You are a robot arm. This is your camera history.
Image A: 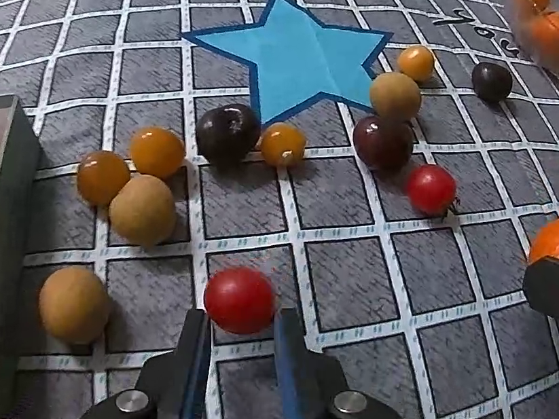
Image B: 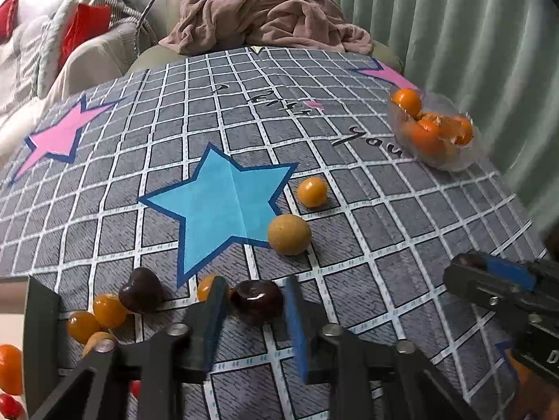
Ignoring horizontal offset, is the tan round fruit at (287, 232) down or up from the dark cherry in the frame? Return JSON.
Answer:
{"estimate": "up"}
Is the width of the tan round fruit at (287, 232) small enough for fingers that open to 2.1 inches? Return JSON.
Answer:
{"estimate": true}
